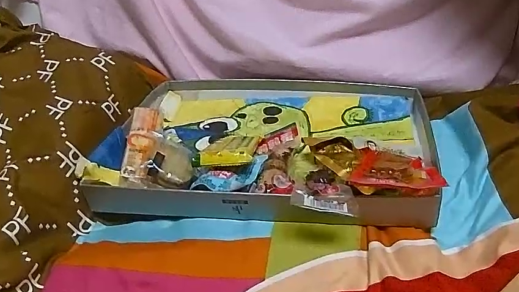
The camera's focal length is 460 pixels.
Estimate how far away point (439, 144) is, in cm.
49.8
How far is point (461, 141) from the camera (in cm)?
48.6
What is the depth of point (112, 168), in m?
0.461
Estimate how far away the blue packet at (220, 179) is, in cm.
44.7
